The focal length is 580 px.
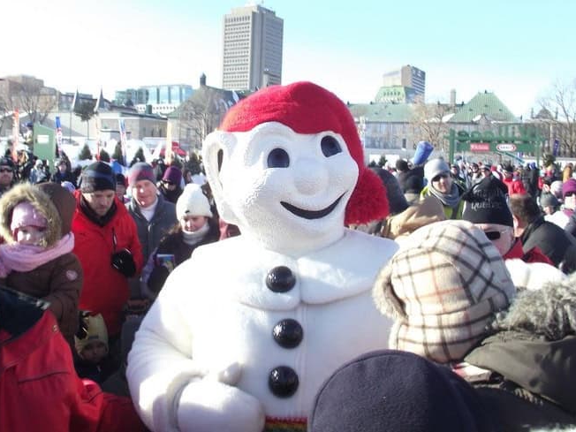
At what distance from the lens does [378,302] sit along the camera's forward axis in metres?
1.38

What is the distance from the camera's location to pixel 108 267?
3.64 metres

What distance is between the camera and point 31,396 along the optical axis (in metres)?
1.69

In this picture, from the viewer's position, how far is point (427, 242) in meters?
1.31

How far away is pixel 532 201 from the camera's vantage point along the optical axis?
14.1 ft

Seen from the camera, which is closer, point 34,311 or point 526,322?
point 526,322

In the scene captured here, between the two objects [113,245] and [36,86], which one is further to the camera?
[36,86]

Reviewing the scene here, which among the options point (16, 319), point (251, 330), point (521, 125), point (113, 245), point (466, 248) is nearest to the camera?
point (466, 248)

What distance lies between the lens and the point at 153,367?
2122mm

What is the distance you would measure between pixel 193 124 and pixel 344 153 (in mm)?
66215

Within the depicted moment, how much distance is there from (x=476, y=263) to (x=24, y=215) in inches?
95.5

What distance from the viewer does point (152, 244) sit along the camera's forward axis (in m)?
4.80

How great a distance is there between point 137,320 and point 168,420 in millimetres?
1257

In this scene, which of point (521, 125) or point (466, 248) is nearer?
point (466, 248)

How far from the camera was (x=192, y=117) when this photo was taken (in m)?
65.5

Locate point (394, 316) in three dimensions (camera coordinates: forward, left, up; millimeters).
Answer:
(1359, -250, -236)

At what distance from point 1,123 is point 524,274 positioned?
7113 cm

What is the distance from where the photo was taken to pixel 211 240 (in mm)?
3987

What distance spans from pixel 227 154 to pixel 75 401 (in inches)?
41.8

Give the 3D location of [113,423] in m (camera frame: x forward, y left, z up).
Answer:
(2.08, 0.63, -0.75)

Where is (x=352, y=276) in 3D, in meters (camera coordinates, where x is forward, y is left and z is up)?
(2.13, -0.24, -0.22)

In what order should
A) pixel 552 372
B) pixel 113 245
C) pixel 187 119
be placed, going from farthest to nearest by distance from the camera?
pixel 187 119 > pixel 113 245 > pixel 552 372

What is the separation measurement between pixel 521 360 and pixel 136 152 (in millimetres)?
19443
